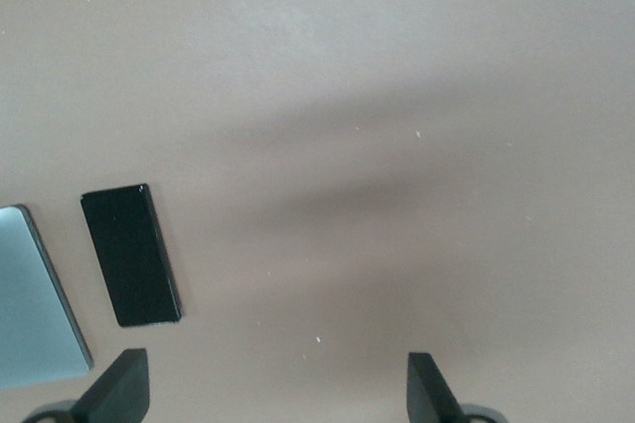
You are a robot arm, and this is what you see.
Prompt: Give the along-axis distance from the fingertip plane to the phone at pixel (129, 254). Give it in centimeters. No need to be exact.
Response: 31 cm

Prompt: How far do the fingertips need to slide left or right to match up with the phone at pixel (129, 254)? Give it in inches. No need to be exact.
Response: left: 7 in

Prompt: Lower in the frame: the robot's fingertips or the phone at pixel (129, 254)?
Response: the robot's fingertips

